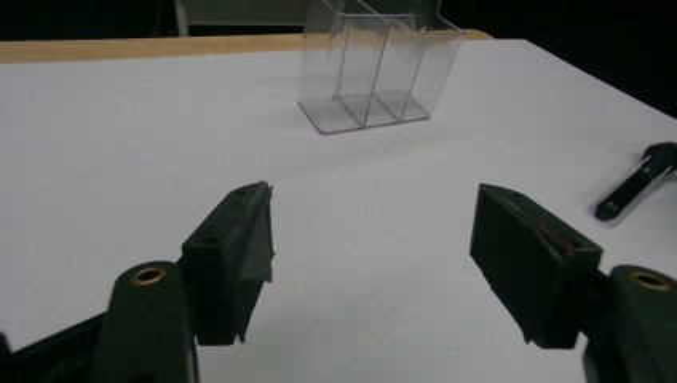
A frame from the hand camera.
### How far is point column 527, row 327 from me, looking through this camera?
Roughly 0.08 metres from the viewpoint.

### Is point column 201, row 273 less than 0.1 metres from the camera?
yes

